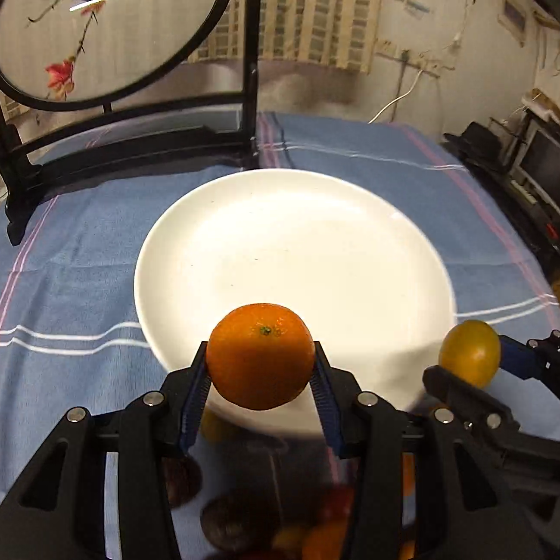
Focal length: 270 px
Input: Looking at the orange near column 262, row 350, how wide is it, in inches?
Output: 1.7 in.
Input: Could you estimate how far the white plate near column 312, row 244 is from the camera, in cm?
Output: 24.1 cm.
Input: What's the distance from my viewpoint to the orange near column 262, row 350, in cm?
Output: 9.3 cm.
